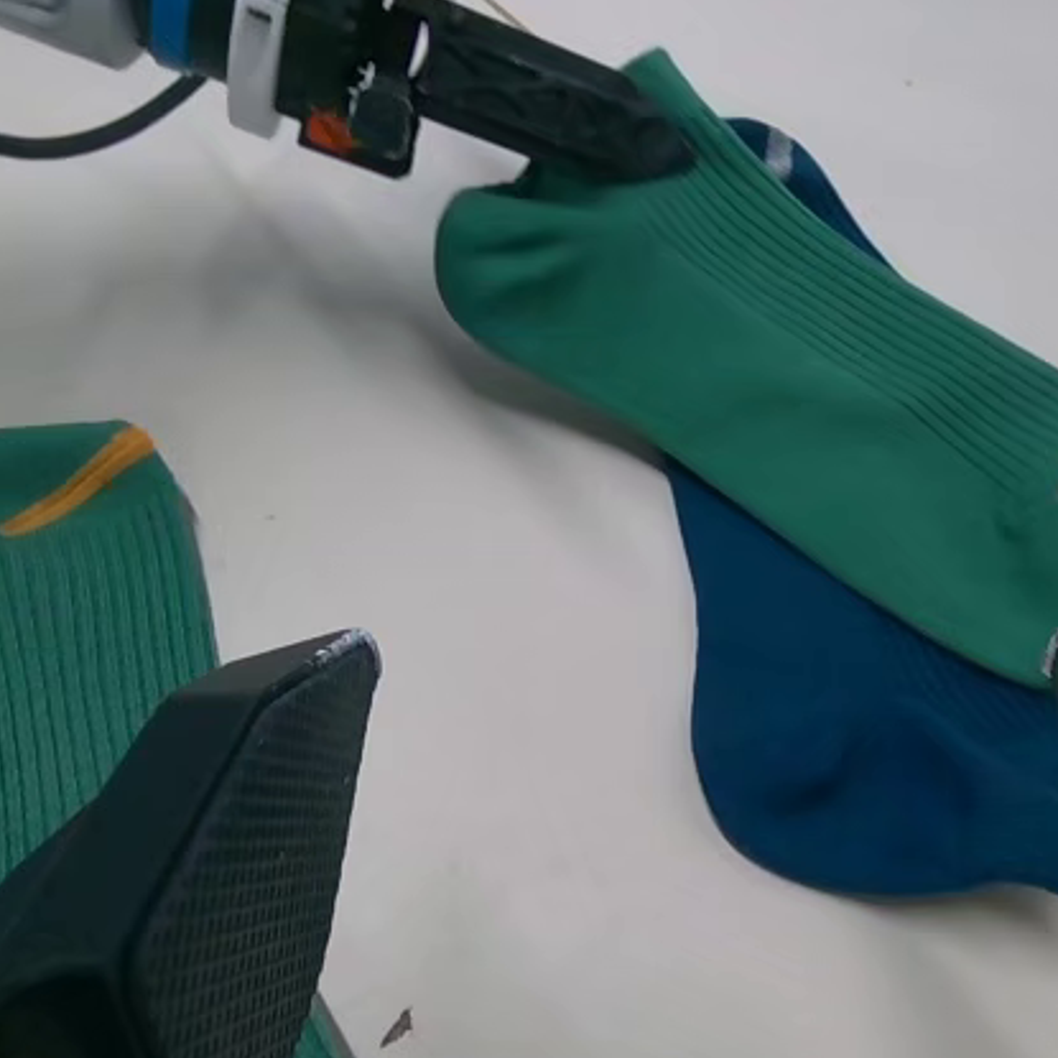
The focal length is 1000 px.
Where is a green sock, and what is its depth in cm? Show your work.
Location: (906, 444)
Edge pixels: (735, 500), (905, 284)
Size in pixels = √((905 − 735)² + (500 − 284)²) = 275 px
True size ≈ 7.8 cm
Distance from the camera = focal length × true size ÷ size in pixels = 1000 × 7.8 ÷ 275 = 28.4 cm
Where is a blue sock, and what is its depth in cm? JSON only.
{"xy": [868, 758], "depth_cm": 21.2}
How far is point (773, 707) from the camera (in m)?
0.22
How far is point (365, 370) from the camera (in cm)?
28.9
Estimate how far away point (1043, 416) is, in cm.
25.8
